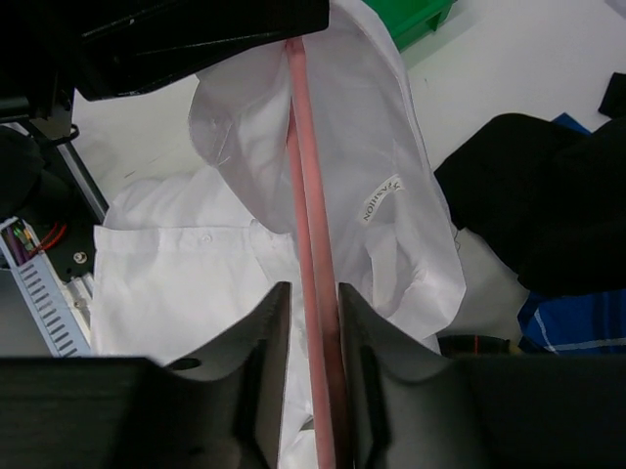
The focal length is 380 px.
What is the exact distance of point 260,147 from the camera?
18.9 cm

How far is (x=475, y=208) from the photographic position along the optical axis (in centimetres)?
43.9

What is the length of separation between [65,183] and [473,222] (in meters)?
0.493

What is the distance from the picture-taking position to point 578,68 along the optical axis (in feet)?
1.647

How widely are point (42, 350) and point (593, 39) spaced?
0.802 metres

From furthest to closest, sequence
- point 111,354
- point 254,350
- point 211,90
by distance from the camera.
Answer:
point 111,354 > point 211,90 > point 254,350

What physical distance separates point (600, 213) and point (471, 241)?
0.178 meters

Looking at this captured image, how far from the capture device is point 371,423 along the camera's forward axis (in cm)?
6.1

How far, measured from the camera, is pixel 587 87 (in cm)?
49.5

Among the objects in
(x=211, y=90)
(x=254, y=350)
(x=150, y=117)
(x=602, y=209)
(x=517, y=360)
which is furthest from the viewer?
(x=150, y=117)

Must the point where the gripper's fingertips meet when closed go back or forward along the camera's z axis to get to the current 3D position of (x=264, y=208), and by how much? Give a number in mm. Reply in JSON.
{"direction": "forward", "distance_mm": 70}

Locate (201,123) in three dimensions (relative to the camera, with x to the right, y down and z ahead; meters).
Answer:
(-0.052, -0.052, 0.172)

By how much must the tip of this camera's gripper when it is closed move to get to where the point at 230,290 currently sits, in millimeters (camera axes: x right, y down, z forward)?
(-98, 41, 292)

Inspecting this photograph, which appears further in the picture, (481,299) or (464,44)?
(464,44)

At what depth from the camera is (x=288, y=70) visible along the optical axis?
16.1cm

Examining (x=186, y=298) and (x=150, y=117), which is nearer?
(x=186, y=298)

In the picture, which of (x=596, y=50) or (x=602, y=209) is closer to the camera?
(x=602, y=209)

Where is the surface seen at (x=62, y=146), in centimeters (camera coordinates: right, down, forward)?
(-33.6, -12.2, 50.0)

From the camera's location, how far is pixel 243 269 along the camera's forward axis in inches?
17.50

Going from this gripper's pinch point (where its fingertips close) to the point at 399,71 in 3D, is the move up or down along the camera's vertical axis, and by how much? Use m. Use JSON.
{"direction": "up", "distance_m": 0.086}

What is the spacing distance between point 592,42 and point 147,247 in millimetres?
635

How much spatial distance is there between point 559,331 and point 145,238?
41.0 cm

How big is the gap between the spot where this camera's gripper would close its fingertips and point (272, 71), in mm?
93

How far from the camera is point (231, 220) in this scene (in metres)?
0.455

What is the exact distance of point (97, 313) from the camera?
0.436 metres

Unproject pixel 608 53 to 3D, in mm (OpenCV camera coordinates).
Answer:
(390, -248, 506)

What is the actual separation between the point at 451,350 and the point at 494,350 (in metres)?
0.039
